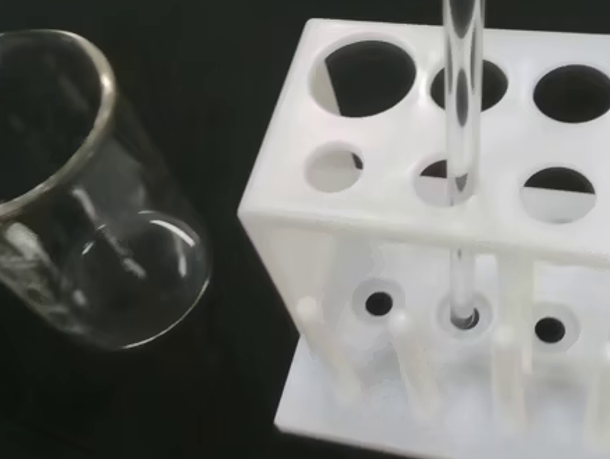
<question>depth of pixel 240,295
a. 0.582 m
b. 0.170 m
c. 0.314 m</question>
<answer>c. 0.314 m</answer>
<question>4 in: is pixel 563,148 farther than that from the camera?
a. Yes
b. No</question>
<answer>a. Yes</answer>
